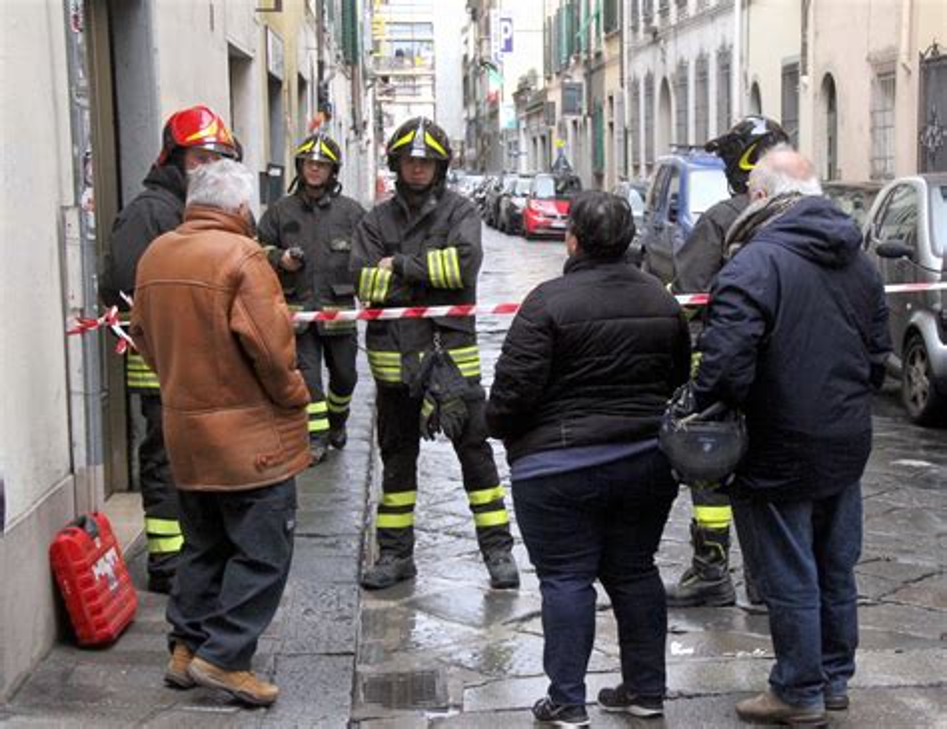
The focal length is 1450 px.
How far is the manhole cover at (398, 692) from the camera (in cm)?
487.5
